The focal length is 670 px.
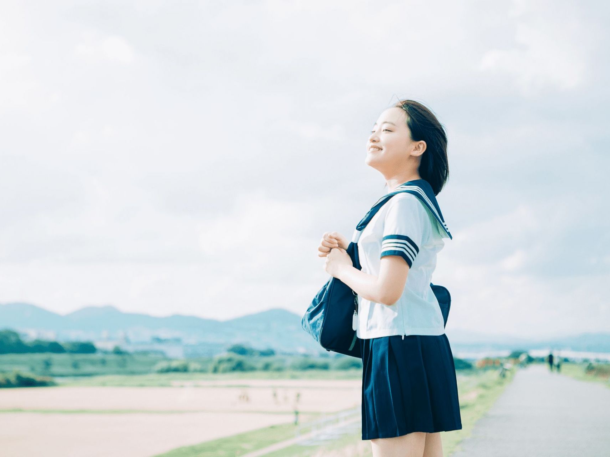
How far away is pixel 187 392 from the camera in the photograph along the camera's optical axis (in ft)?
167

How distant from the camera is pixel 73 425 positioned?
36045 mm

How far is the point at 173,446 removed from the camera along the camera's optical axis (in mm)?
24310

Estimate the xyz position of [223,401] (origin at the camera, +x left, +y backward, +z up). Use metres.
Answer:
(5.32, -44.23, -11.34)

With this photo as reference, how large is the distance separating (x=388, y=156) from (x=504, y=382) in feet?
75.4

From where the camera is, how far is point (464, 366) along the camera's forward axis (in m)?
30.2

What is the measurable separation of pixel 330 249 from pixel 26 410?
45.0m

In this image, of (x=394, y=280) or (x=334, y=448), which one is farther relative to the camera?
(x=334, y=448)

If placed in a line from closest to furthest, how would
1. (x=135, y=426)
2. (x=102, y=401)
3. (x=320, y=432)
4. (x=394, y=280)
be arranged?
(x=394, y=280)
(x=320, y=432)
(x=135, y=426)
(x=102, y=401)

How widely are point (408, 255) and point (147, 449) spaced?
2540cm

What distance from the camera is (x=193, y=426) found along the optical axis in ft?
102

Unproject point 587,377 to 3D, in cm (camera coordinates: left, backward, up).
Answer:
(-1099, -2626, -579)

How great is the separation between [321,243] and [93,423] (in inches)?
1549

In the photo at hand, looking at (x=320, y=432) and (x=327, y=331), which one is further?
(x=320, y=432)

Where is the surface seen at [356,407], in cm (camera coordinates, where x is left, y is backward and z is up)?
(-82, -1072, -285)

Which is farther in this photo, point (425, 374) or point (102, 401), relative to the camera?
point (102, 401)

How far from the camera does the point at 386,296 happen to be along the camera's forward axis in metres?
1.53

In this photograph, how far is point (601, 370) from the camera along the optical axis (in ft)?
86.9

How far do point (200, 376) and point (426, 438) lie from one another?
5877cm

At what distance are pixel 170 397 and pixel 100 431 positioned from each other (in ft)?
48.6

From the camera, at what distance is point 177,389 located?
53.9m

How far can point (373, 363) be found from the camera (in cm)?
160

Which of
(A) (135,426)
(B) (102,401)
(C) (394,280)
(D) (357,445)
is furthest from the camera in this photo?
(B) (102,401)
